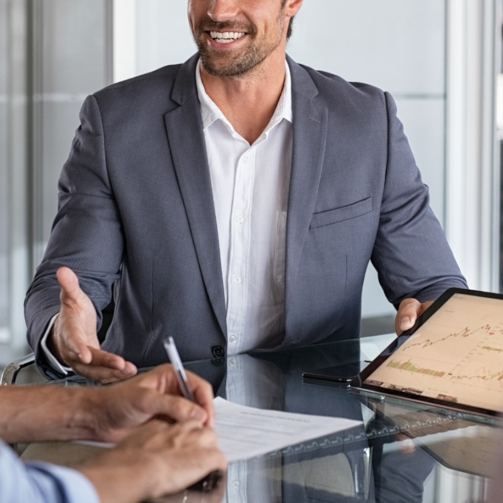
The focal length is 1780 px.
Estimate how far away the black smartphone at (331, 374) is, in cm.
220.5
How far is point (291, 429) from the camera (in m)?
2.005
